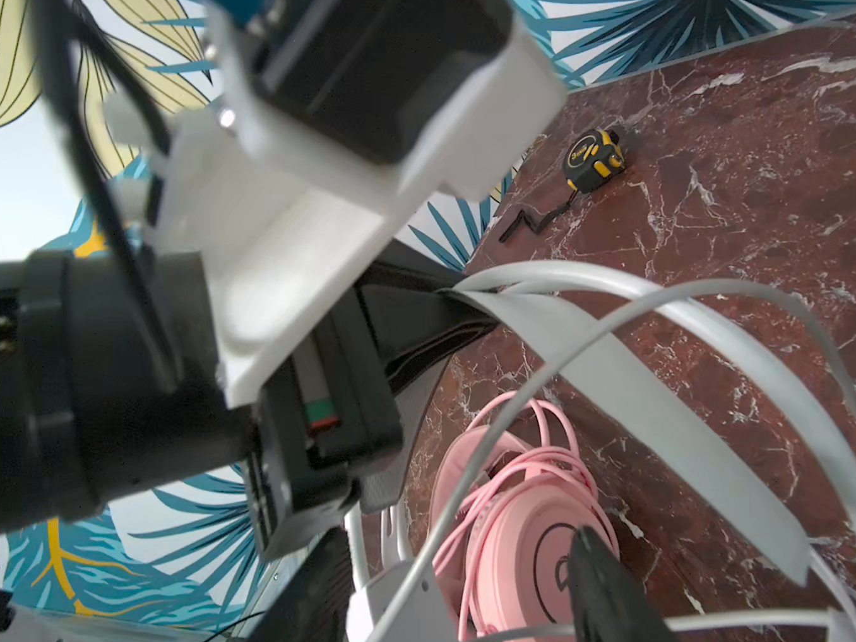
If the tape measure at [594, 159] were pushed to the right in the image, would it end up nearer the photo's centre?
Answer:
no
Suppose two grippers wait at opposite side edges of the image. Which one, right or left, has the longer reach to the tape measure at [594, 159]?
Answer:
left
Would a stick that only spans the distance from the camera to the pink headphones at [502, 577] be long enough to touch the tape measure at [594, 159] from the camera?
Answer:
no
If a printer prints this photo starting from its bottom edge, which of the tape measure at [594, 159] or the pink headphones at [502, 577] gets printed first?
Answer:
the pink headphones
